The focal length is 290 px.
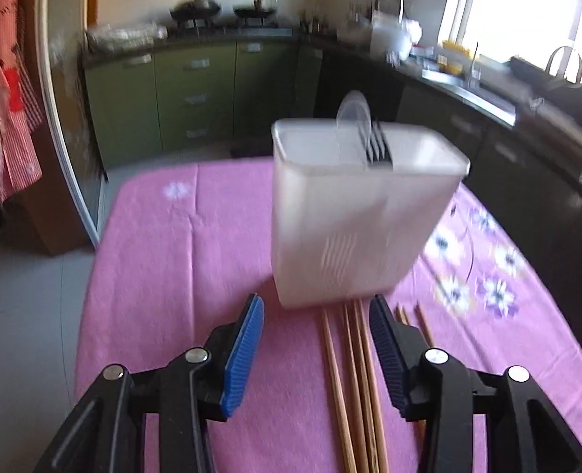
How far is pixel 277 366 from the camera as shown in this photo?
0.228 meters

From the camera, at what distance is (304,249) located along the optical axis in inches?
8.18

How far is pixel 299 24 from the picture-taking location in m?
1.634

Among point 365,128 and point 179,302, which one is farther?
point 179,302

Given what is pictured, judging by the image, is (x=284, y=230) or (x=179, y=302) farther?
(x=179, y=302)

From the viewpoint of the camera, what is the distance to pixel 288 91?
1.684 meters

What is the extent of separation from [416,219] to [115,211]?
1.211 feet

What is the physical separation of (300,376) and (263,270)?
120mm

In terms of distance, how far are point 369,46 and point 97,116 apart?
1502 millimetres

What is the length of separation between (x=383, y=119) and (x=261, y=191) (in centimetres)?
95.0

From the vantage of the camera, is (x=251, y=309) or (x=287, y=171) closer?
(x=251, y=309)

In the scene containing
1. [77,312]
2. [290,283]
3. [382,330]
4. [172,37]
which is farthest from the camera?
[172,37]

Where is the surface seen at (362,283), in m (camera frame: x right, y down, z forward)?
(0.068, 0.045, 0.265)

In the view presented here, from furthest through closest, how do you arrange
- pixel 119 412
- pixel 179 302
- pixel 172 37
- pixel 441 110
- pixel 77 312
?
pixel 172 37 > pixel 77 312 > pixel 441 110 > pixel 179 302 > pixel 119 412

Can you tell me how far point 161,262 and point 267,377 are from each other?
0.553 ft

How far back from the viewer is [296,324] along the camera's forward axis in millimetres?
260

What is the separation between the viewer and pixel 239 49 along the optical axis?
1360 millimetres

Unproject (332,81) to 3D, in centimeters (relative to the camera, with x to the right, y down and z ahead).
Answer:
(20.3, -81.0, 132.9)

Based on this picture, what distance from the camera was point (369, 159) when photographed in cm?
21.1

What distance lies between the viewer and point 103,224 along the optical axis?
4.153ft

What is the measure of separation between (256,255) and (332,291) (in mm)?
98

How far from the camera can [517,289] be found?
0.985 feet

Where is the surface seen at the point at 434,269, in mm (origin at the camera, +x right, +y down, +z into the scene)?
(174, 41, 319)
